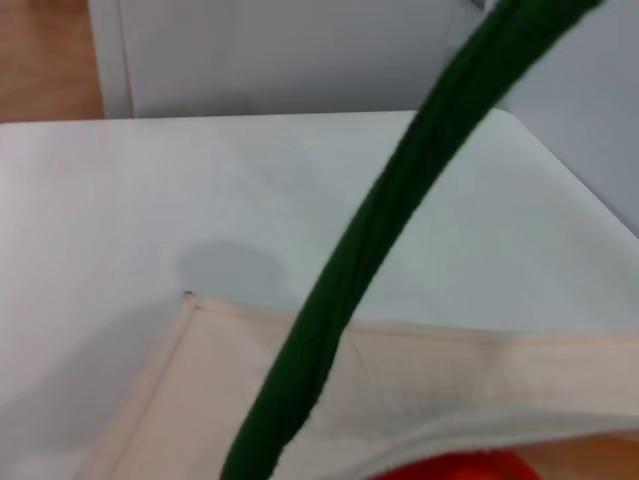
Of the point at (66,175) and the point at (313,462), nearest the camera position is the point at (313,462).
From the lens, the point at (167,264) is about 448 millimeters away.
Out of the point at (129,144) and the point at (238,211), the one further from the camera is the point at (129,144).
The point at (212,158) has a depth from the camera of 575 millimeters.
